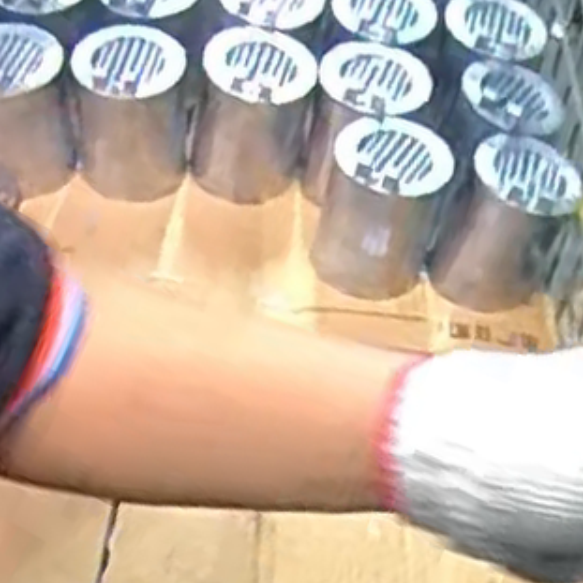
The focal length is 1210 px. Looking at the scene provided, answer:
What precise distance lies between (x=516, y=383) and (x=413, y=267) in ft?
1.922

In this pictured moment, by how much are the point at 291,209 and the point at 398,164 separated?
143 millimetres

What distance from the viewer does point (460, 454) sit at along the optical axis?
0.387 metres

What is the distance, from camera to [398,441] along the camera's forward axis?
0.409 meters

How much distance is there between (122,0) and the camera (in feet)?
3.320

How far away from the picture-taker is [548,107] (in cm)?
101.1

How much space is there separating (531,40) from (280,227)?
267 millimetres

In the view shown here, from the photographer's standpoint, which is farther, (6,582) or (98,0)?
(98,0)

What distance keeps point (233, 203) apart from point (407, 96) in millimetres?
171

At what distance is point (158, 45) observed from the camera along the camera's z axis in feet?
3.221

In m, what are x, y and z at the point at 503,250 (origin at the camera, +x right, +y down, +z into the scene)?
(0.170, -0.032, 0.985)

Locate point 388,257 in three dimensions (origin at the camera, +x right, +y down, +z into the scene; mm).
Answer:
(78, -27, 983)

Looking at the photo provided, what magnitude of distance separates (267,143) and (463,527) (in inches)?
26.92

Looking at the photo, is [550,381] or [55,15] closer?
[550,381]

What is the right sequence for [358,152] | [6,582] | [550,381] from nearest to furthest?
[550,381]
[6,582]
[358,152]

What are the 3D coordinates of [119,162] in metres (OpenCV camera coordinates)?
(-0.145, -0.108, 1.022)

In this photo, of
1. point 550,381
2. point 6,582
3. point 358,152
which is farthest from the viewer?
point 358,152

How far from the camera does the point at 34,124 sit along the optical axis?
0.961 meters

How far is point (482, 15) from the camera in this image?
1062mm

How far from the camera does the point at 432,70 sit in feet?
3.296

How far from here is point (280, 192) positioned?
1040 millimetres

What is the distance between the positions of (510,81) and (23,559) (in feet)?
1.821
